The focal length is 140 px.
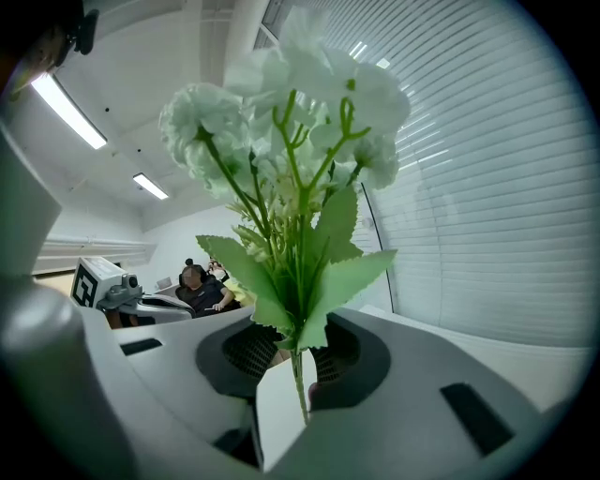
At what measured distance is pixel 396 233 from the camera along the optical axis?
35.2 centimetres

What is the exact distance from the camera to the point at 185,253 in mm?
3391

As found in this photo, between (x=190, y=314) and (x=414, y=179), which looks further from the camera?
(x=414, y=179)

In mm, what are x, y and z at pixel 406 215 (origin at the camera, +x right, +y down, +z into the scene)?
(275, -53, 309)

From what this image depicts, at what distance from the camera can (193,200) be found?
131.45 inches

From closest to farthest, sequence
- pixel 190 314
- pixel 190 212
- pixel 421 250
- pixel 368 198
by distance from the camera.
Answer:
1. pixel 190 314
2. pixel 421 250
3. pixel 368 198
4. pixel 190 212

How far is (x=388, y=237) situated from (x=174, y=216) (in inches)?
188.82

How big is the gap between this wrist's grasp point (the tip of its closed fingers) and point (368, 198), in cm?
39.4

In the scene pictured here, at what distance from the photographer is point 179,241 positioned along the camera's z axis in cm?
339.8

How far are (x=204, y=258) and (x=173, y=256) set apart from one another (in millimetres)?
1066

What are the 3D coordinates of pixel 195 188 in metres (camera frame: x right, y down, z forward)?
(-2.797, -1.283, 3.261)

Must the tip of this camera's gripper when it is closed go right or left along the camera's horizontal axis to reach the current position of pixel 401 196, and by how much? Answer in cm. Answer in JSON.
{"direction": "right", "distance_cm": 26.7}

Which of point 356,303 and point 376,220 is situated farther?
point 356,303

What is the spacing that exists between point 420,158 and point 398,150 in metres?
0.057

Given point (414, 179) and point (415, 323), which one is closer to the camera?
point (414, 179)

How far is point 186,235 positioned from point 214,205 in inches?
47.85

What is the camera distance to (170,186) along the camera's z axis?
2831 mm

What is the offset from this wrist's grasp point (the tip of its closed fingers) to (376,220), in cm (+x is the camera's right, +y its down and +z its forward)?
(24.1, -9.9, 28.6)

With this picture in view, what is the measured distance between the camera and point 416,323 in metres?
0.312

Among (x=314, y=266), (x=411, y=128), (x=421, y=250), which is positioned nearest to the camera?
(x=314, y=266)

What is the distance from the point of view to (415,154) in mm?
236

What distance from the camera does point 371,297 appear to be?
50.2 centimetres

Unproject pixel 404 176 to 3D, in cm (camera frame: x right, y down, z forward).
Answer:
(25.5, -14.3, 28.0)

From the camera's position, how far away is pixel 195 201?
11.027 ft

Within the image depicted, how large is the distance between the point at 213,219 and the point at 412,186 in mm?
4315

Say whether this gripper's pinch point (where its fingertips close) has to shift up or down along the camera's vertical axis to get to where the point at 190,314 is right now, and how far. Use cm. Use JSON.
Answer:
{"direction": "down", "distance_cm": 5.8}

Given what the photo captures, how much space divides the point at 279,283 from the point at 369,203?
0.398 m
